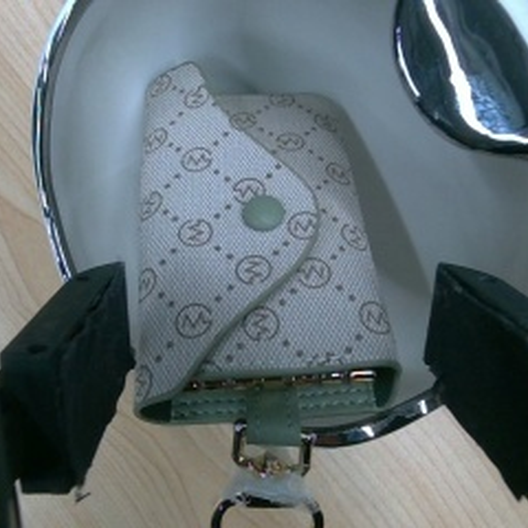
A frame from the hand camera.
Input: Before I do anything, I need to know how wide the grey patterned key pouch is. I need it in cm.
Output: Around 5.8 cm.
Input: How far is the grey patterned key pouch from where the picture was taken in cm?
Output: Around 10.9 cm.
